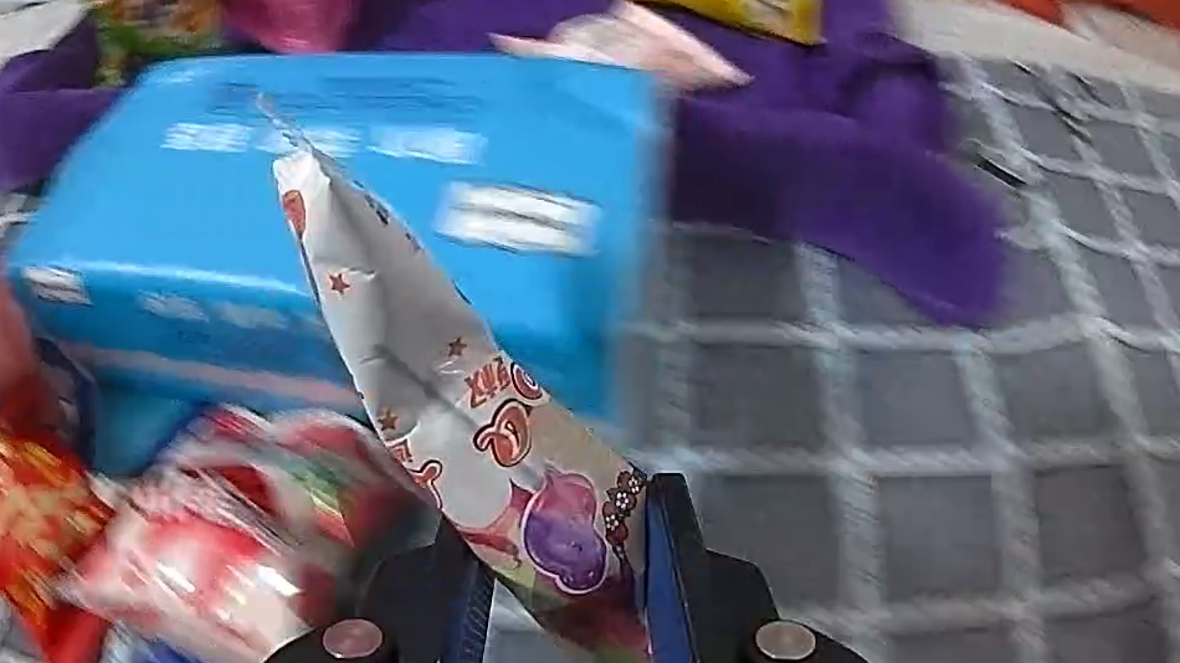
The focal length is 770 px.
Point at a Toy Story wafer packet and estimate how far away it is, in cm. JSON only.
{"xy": [516, 472], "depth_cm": 10.5}
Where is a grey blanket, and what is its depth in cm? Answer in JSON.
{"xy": [1047, 494], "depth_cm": 16.2}
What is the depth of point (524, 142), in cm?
16.1
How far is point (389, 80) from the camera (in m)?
0.178
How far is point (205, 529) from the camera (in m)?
0.140
